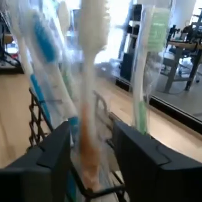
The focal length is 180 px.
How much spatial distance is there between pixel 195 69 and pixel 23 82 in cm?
368.6

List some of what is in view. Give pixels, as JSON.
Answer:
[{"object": "white-headed wrapped toothbrush", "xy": [87, 84]}]

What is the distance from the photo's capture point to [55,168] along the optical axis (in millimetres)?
64

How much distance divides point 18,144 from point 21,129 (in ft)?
0.133

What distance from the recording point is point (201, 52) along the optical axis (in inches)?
135.84

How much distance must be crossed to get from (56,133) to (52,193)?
1.17 inches

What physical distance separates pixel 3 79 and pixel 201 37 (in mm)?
3855

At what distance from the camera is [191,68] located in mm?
3711

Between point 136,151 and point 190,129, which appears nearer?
point 136,151

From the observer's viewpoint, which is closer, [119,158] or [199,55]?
[119,158]

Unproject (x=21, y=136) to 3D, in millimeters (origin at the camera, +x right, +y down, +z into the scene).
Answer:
(-127, 56, 280)

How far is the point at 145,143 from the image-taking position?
77 mm

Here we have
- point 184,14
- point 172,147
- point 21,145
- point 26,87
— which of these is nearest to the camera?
point 21,145

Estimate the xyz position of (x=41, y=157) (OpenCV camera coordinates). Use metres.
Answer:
(-0.021, 0.020, 0.063)

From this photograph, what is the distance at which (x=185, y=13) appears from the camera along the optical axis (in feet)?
13.045

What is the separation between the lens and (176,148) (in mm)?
326

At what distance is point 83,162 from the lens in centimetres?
10.6

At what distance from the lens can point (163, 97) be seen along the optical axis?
3.024 m
